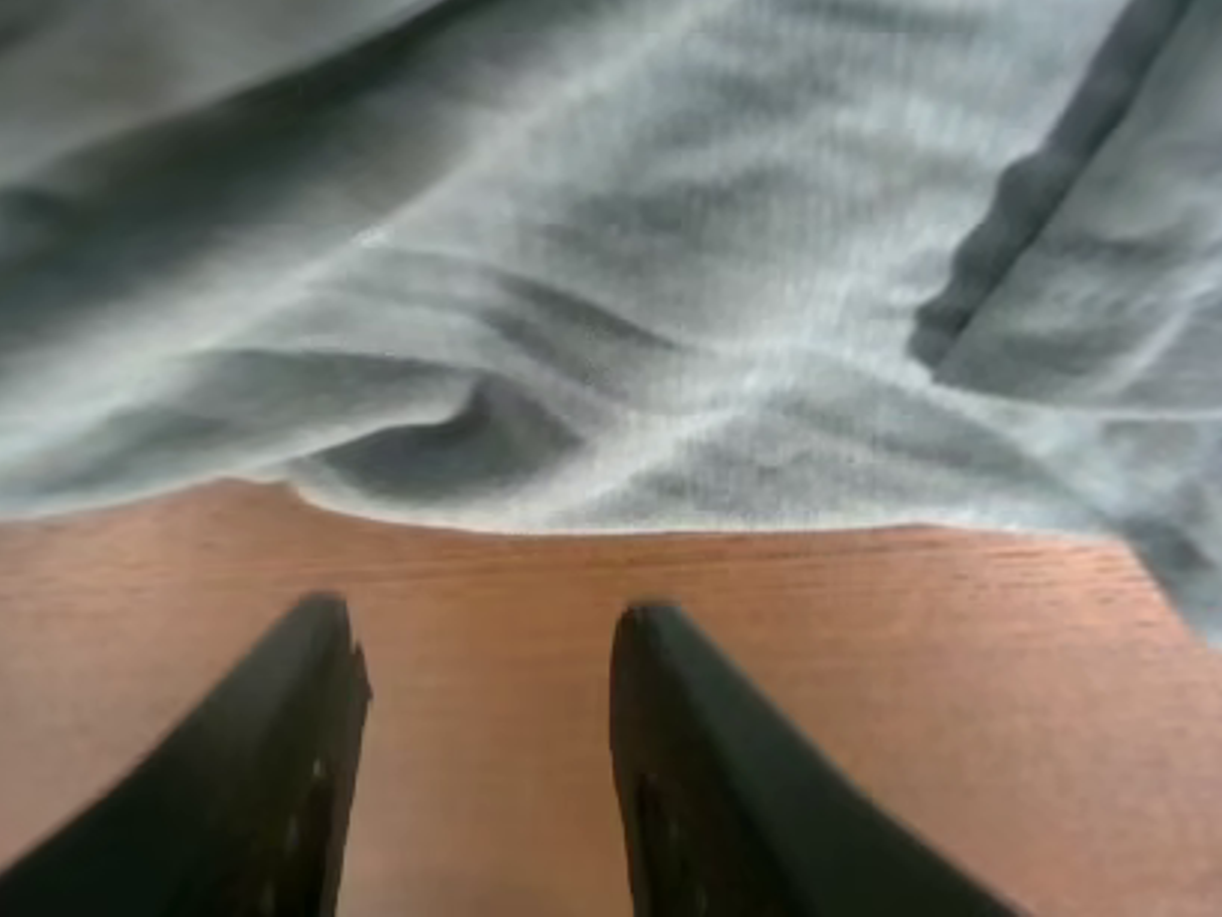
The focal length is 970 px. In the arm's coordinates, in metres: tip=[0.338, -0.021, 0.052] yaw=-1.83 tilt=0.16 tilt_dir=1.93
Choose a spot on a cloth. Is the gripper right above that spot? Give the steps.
Cloth: pixel (512, 186)
Spot straight below the gripper: (541, 382)
Offset right in the image ≈ -0.006 m
Offset up in the image ≈ 0.033 m
Image right, in the arm's axes = (cos(yaw), sin(yaw)) = (cos(-1.83), sin(-1.83)) = (-0.256, -0.967)
Image up, in the arm's axes = (-sin(yaw), cos(yaw)) = (0.967, -0.256)
Move = offset right × image right + offset up × image up = -0.006 × (-0.256, -0.967) + 0.033 × (0.967, -0.256) = (0.033, -0.003) m
Target = tip + move = (0.338, -0.021) + (0.033, -0.003) = (0.371, -0.024) m
Distance to move = √(0.033² + (-0.003)²) = 0.033 m
Lined up (within 0.02 m)? 0.033 ≥ 0.02, so no
